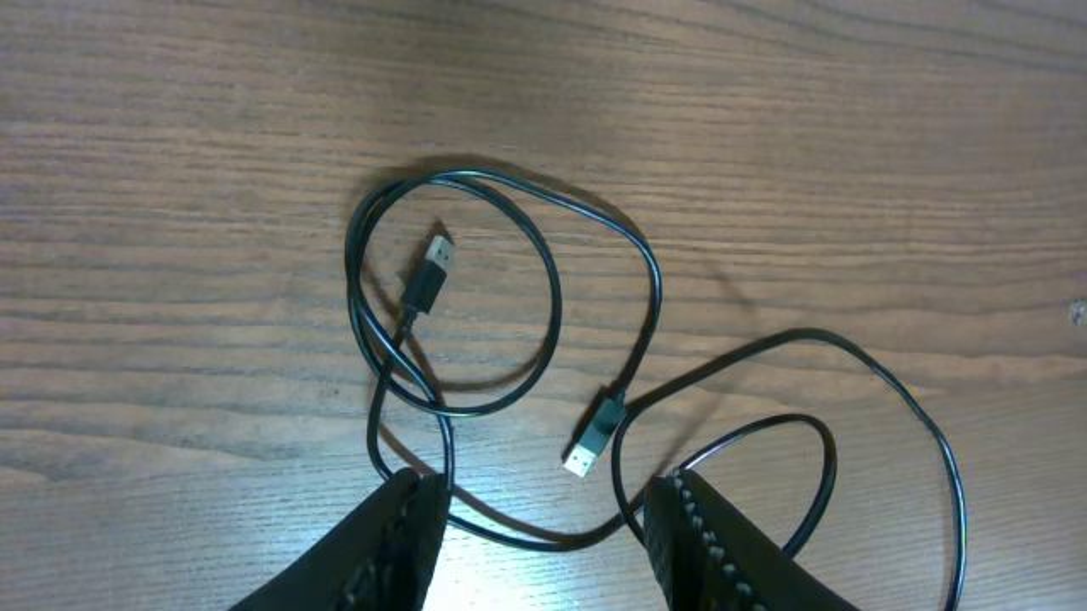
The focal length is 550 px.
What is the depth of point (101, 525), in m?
0.225
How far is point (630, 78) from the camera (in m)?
0.268
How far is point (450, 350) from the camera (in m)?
0.255
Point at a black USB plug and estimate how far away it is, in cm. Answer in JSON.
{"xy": [428, 279], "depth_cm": 24.0}
